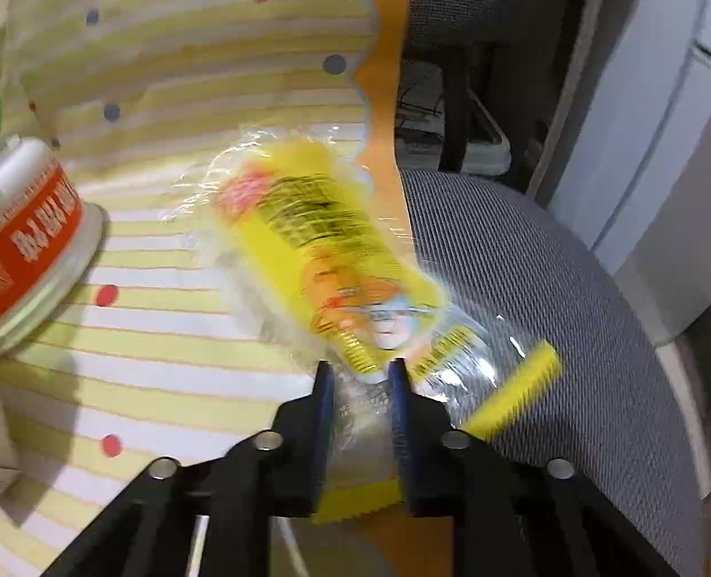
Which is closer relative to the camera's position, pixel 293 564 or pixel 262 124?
pixel 293 564

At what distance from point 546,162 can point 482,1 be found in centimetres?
30.5

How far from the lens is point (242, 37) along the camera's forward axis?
0.168 metres

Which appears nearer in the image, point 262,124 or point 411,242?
point 411,242

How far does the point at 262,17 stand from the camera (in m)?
0.159

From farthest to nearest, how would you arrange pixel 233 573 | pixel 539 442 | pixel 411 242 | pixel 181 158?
pixel 181 158 > pixel 411 242 > pixel 539 442 > pixel 233 573

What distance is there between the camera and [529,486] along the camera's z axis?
64 millimetres

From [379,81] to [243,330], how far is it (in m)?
0.181

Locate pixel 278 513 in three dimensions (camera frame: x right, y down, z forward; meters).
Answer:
(-0.017, 0.050, 0.065)

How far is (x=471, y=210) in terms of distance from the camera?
0.611 ft

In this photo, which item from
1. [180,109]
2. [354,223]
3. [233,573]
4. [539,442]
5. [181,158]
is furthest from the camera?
[181,158]

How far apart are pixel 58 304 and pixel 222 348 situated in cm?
11.0

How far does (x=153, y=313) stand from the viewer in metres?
0.144

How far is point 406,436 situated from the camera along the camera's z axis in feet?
0.272

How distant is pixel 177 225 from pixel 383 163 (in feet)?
0.453

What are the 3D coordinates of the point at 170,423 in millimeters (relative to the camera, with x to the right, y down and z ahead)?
(-69, 51, 111)

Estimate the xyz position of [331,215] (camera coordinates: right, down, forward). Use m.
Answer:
(-0.010, -0.030, 0.143)

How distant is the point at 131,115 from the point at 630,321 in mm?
341

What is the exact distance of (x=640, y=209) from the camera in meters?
0.292

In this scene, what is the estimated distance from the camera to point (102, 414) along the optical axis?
0.356ft

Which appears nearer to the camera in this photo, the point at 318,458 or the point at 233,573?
the point at 233,573

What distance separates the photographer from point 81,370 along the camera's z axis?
12.0 centimetres

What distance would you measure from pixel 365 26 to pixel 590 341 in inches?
8.35
